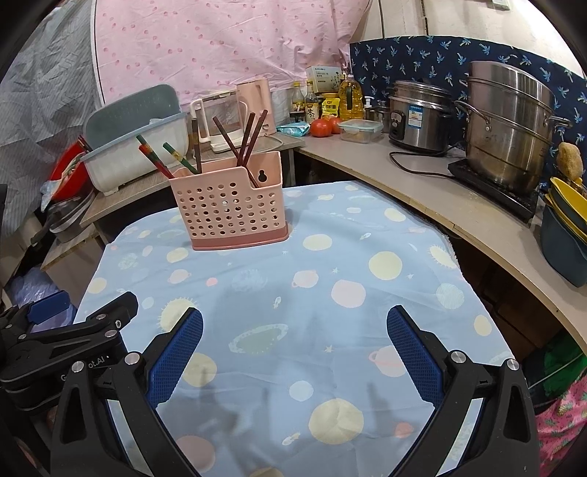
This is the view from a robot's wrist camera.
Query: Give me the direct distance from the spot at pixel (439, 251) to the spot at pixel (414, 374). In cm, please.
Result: My estimate is 35.8 cm.
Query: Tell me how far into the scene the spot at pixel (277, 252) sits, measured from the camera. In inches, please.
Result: Close to 14.9 in.
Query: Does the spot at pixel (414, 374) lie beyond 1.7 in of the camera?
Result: Yes
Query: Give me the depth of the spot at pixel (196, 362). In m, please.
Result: That's 0.230 m.
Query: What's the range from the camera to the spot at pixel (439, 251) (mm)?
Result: Approximately 359 mm.
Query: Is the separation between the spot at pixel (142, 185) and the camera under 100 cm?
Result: Yes
